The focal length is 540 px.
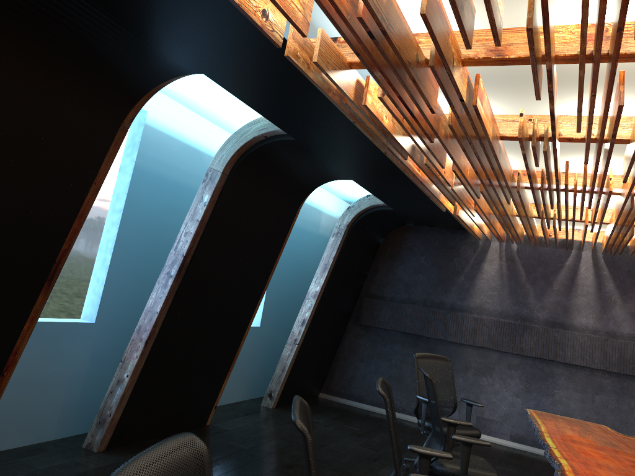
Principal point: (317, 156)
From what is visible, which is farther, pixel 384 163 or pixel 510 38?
pixel 384 163

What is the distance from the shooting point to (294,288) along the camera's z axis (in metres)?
9.26

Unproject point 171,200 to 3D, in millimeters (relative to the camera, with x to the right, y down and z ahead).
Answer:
(-1699, 512, 6326)

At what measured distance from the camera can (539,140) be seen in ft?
13.7

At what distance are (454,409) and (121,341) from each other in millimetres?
3755

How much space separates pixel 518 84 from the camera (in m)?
4.38

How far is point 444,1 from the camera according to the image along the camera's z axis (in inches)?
133

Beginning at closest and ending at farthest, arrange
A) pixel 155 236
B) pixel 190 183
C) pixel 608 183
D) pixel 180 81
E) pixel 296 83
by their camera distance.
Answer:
1. pixel 296 83
2. pixel 608 183
3. pixel 180 81
4. pixel 155 236
5. pixel 190 183

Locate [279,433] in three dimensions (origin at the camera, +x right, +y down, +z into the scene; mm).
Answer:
(-455, 3306, 6485)

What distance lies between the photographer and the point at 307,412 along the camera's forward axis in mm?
2467

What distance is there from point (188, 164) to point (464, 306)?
16.3 feet

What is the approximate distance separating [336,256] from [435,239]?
2.01 metres

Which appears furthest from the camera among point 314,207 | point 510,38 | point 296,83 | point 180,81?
point 314,207

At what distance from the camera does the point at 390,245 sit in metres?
9.42

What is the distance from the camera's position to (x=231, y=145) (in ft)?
17.2

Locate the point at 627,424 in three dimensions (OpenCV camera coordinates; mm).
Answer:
(4203, 3644, 7380)

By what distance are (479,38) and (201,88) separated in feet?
11.3

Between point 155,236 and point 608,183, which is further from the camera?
point 155,236

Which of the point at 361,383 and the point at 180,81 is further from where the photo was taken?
the point at 361,383

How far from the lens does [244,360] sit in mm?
7918

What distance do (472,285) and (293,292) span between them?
9.67 feet

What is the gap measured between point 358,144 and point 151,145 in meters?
2.45

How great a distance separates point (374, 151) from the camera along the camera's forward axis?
16.5ft
